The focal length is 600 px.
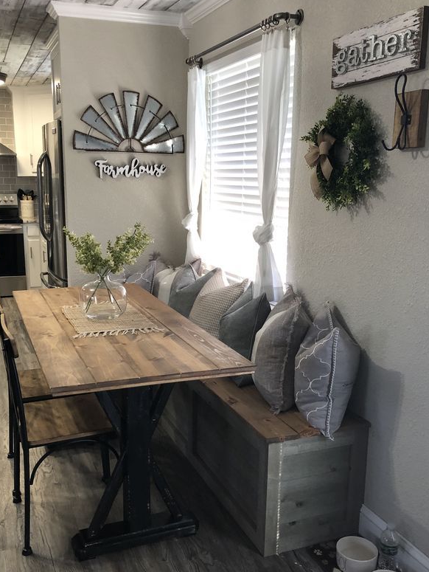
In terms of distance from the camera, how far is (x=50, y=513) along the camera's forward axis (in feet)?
8.94

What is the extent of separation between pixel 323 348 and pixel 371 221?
0.55 m

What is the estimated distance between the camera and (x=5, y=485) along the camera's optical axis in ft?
9.75

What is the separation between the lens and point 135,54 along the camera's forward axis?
14.0ft

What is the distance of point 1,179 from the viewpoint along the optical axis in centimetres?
767

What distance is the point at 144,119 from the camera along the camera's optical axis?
432cm

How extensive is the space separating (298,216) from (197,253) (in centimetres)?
144

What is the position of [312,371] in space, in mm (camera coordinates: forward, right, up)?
(2434, 393, -345)

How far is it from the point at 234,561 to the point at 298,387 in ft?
2.44

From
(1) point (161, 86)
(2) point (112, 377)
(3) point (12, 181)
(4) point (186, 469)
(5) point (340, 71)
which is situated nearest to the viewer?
(2) point (112, 377)

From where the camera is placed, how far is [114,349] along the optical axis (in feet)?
8.03

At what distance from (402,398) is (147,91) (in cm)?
295

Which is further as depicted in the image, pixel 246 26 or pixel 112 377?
pixel 246 26

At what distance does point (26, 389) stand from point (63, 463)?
58 cm

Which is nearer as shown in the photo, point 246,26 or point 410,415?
point 410,415

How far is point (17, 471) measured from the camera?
2.79 m

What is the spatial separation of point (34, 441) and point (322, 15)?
222 centimetres

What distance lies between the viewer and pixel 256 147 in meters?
3.52

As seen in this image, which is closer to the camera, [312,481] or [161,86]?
[312,481]

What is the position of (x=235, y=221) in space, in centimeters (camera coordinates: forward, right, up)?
(389, 13, 41)

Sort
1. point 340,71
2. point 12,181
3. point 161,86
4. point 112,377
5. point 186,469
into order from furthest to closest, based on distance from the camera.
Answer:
point 12,181 → point 161,86 → point 186,469 → point 340,71 → point 112,377

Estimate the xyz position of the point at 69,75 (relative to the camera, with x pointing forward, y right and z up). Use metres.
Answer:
(4.12, -0.98, 1.42)

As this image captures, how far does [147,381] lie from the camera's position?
83.7 inches
